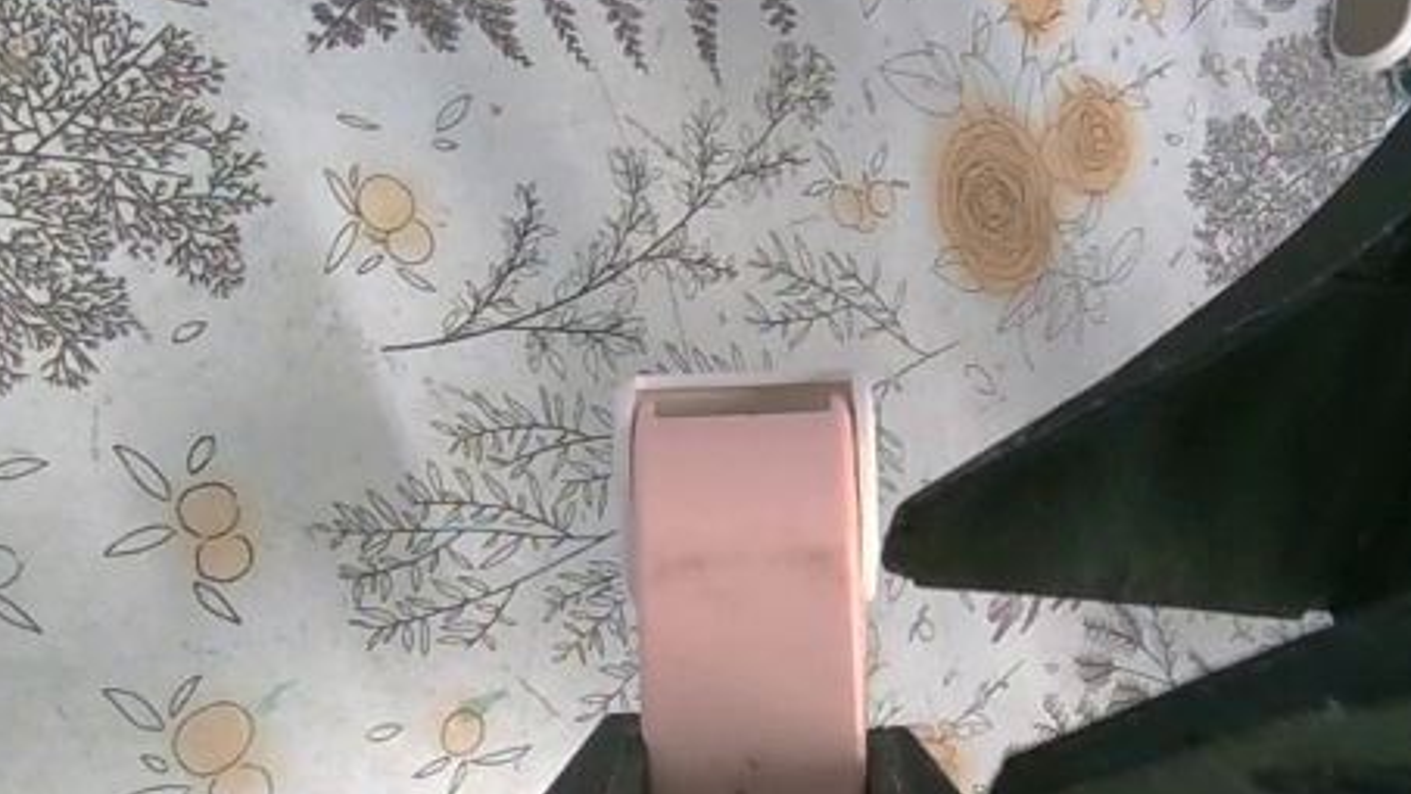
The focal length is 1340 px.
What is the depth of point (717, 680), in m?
0.13
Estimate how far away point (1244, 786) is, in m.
0.15
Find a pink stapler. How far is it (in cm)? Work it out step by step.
Position in the image: (749, 646)
Edges: (643, 718), (864, 713)
Size in the image = sqrt((864 - 643)^2 + (718 - 713)^2) = 221 px
Real size: about 2.1 cm
Distance = focal length * real size / size in the image = 1340 * 2.1 / 221 = 12.7 cm
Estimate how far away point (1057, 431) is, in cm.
19.2
